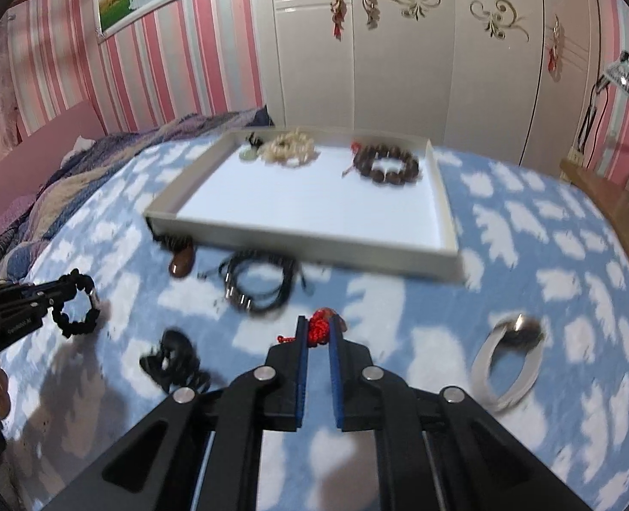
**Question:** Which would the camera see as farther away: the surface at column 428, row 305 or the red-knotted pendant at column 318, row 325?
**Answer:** That would be the surface at column 428, row 305.

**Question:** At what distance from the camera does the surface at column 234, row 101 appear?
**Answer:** Close to 1612 mm.

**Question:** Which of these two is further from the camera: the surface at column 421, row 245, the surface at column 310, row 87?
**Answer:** The farther one is the surface at column 310, row 87.

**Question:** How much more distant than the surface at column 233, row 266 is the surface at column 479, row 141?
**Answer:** by 685 mm

